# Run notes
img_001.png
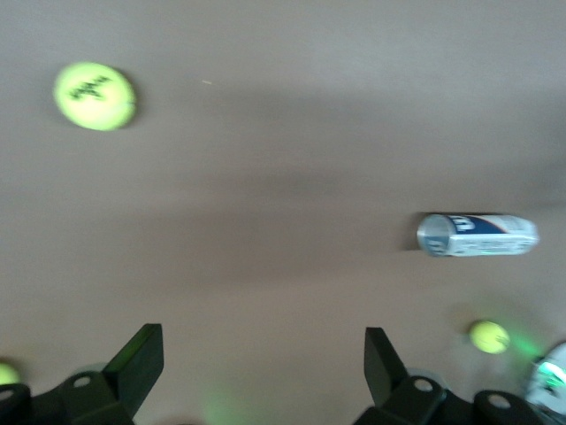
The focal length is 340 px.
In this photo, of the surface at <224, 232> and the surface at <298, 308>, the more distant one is the surface at <298, 308>.
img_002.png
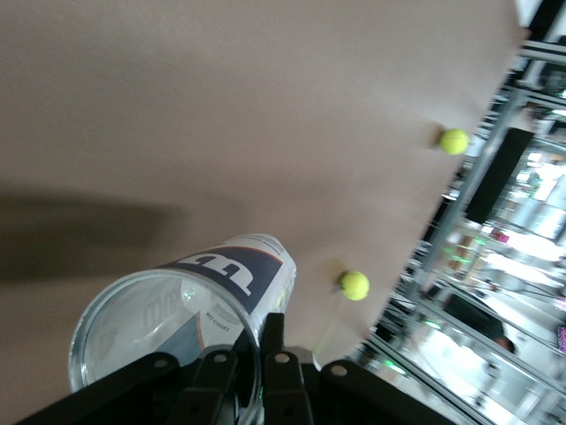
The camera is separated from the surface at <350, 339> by 1256 mm.
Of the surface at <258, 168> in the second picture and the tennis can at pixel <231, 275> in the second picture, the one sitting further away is the surface at <258, 168> in the second picture.
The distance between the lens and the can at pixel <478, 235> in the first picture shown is 578 mm.
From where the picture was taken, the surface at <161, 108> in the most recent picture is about 283 mm away.
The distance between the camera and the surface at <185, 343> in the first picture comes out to 561 mm.
